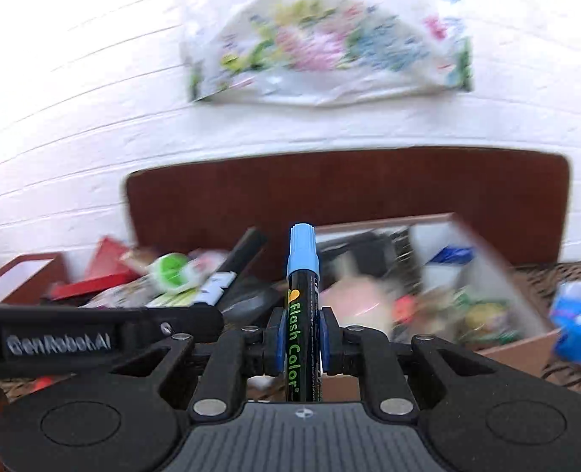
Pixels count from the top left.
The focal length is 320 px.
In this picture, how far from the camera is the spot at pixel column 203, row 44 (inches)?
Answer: 15.2 inches
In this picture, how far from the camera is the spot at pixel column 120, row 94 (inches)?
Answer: 18.4 inches
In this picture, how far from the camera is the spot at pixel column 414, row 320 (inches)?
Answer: 13.0 inches
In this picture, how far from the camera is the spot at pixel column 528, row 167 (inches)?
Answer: 17.6 inches
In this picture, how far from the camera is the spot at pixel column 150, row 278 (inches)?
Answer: 17.5 inches
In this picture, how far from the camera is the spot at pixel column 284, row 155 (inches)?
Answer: 19.0 inches
